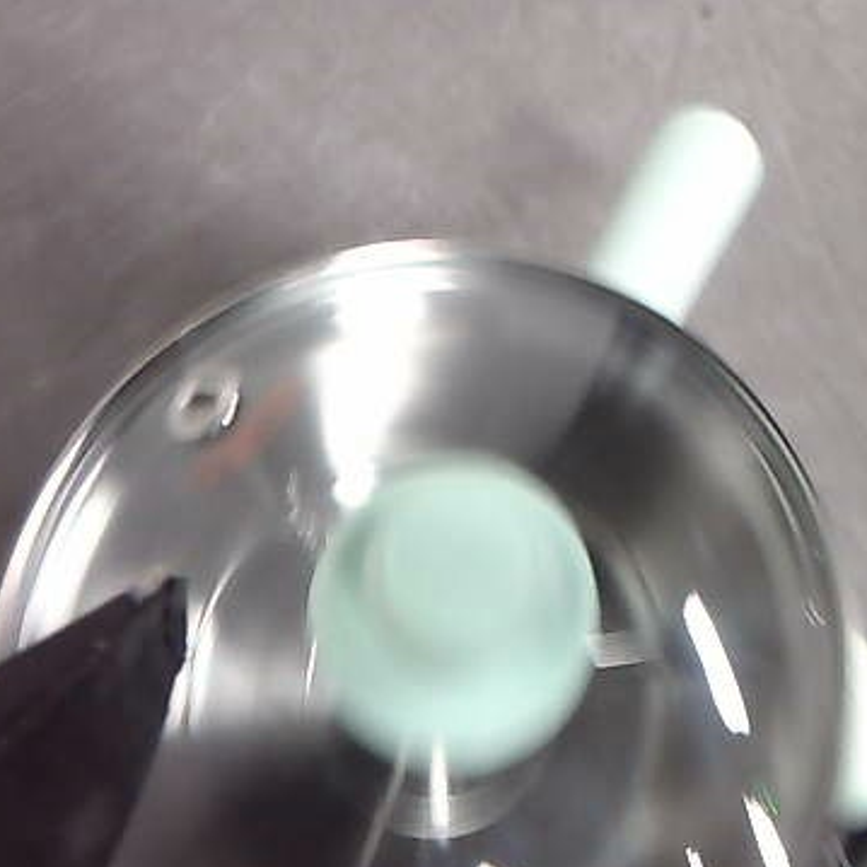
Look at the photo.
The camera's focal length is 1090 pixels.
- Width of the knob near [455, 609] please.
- It measures about 4.8 centimetres.
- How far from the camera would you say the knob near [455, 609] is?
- 16.8 centimetres or so.
